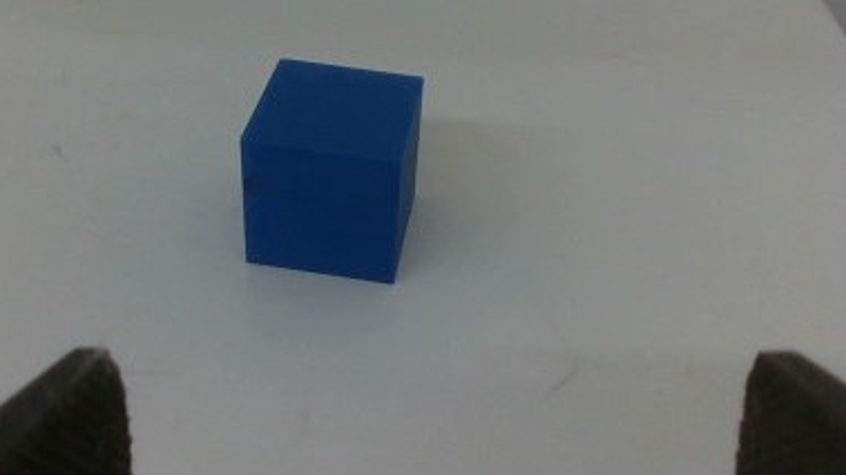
the blue cube horizontal side vs hand:
left
